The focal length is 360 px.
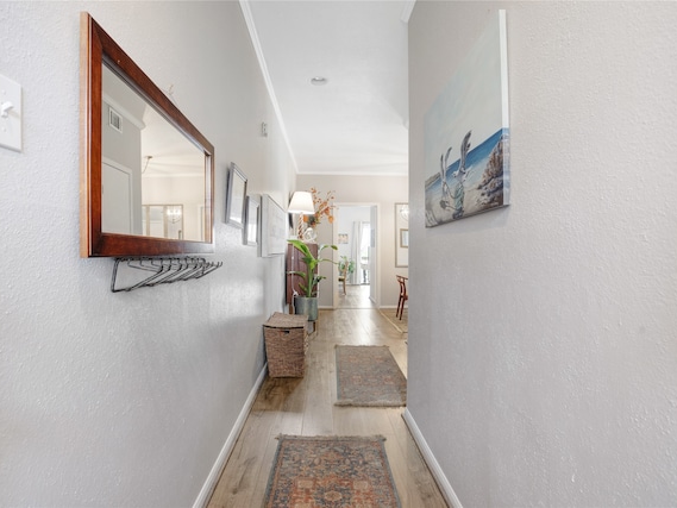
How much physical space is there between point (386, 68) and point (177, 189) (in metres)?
2.43

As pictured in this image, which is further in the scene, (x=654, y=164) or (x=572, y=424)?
(x=572, y=424)

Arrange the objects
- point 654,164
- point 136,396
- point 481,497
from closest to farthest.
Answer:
point 654,164, point 136,396, point 481,497

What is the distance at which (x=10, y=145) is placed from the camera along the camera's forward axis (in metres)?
0.58

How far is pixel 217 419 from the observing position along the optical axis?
1727mm

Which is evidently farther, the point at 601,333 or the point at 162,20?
the point at 162,20

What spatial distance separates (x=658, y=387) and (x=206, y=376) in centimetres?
149

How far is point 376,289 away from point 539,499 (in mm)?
5980

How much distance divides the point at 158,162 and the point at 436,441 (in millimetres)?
1706

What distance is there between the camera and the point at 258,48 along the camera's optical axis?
105 inches

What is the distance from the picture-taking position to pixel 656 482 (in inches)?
25.0

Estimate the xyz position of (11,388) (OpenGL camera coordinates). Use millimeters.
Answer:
(-539, -222, -588)

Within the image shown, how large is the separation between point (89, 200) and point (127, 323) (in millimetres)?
363

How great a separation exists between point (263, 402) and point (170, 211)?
1829 mm

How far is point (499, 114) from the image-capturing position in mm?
1099

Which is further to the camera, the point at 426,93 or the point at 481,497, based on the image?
the point at 426,93

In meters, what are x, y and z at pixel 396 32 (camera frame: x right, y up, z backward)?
(0.40, 1.54, -2.54)

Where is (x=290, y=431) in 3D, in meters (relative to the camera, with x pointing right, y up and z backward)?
(-0.29, -1.06, -2.16)

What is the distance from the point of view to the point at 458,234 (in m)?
1.49

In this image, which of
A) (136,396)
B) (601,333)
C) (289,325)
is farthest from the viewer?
(289,325)

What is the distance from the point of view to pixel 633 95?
663 mm

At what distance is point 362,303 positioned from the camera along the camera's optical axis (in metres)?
7.50

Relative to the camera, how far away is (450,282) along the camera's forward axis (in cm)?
160
